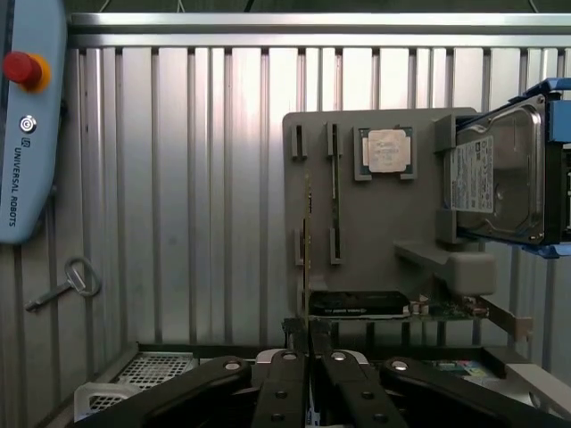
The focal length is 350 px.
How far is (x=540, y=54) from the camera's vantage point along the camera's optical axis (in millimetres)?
369

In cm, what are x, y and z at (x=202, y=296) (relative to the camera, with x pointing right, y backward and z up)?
(-9.0, -38.4, -8.6)

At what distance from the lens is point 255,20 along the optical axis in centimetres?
37.0

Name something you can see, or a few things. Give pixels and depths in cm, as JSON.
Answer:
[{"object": "red stop button", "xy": [22, 68], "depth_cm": 31.7}, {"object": "teach pendant", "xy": [28, 133], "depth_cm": 33.8}, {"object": "key", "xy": [77, 282], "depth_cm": 38.2}]

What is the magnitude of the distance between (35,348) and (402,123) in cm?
46.9

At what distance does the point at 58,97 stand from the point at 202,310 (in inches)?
10.29

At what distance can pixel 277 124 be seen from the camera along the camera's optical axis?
14.78 inches

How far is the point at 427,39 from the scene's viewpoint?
370 mm

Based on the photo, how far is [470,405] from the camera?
81mm

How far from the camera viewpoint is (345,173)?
0.37 meters

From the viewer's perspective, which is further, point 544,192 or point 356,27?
point 356,27

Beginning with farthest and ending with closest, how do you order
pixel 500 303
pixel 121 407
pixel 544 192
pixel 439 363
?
pixel 500 303 > pixel 439 363 > pixel 544 192 > pixel 121 407

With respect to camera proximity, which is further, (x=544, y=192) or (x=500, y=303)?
(x=500, y=303)

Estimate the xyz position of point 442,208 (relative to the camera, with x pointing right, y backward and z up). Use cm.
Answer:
(16.7, -36.9, 1.1)

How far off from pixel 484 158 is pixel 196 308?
1.032 feet

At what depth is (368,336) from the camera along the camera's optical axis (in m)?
0.38

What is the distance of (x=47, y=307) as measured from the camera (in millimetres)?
386

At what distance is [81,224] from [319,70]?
12.11 inches
